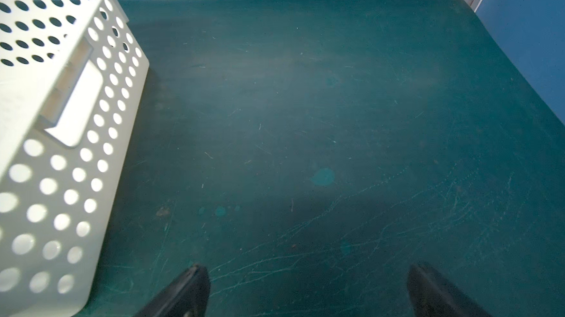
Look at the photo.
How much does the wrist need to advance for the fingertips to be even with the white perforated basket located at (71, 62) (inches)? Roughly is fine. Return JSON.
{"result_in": 4}

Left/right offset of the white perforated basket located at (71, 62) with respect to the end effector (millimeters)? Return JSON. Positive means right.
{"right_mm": -158}

